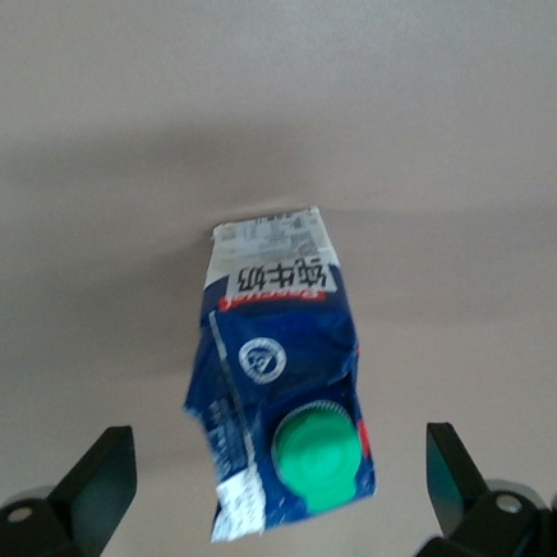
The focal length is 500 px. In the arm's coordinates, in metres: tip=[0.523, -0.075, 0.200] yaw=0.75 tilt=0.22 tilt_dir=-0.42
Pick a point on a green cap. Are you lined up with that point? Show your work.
Green cap: pixel (317, 445)
Going straight down, the gripper lands at: (279, 405)
Offset right in the picture ≈ 0.013 m
Offset up in the picture ≈ -0.015 m
Picture right, in the arm's axes = (cos(yaw), sin(yaw)) = (cos(0.75), sin(0.75)) = (0.732, 0.682)
Picture up, in the arm's axes = (-sin(yaw), cos(yaw)) = (-0.682, 0.732)
Move = offset right * picture right + offset up * picture up = 0.013 * (0.732, 0.682) + (-0.015) * (-0.682, 0.732) = (0.020, -0.002) m
Goal = tip + move = (0.523, -0.075) + (0.020, -0.002) = (0.543, -0.077) m
Length of the move = sqrt(0.020^2 + (-0.002)^2) = 0.02010 m
Lined up (within 0.02 m)? 0.02010 >= 0.02, so no
